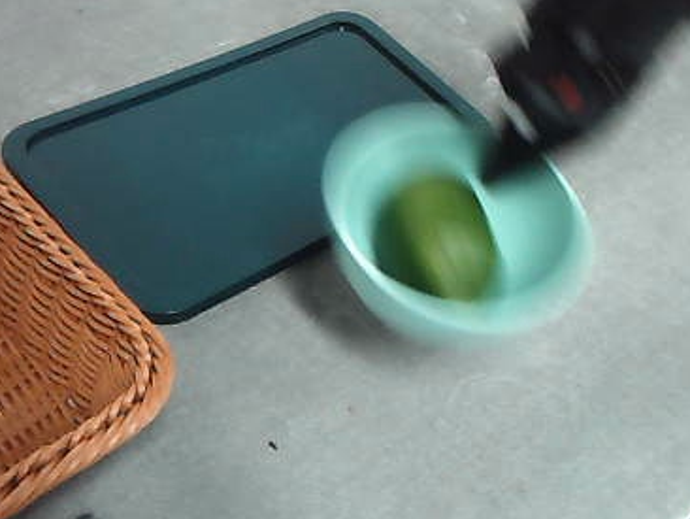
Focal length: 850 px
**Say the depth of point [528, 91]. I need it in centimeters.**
Around 40.4 centimeters

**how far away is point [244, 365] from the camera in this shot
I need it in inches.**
Around 17.2 inches

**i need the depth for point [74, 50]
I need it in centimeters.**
Around 58.2 centimeters

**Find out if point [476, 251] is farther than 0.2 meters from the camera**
Yes

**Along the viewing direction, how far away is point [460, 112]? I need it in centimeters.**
Around 57.8 centimeters

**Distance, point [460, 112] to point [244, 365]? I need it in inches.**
Around 9.6 inches

